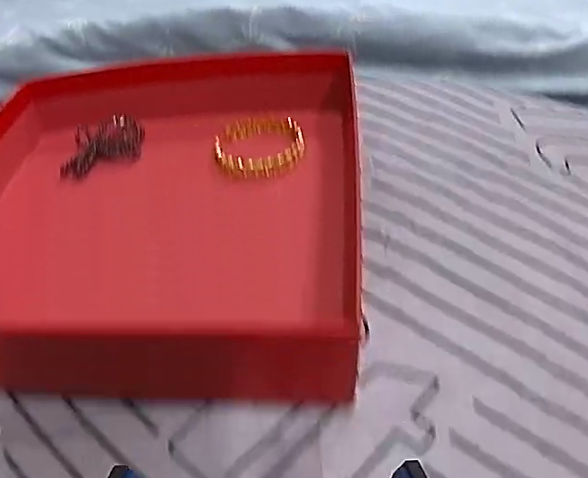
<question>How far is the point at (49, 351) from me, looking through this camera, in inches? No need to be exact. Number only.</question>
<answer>8</answer>
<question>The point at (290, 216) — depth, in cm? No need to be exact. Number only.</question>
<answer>31</answer>
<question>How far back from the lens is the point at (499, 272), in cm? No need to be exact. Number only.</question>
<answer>27</answer>
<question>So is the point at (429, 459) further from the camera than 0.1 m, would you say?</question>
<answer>Yes.</answer>
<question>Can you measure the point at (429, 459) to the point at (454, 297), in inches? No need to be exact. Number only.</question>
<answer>3</answer>
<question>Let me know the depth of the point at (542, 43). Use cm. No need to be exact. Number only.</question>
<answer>47</answer>
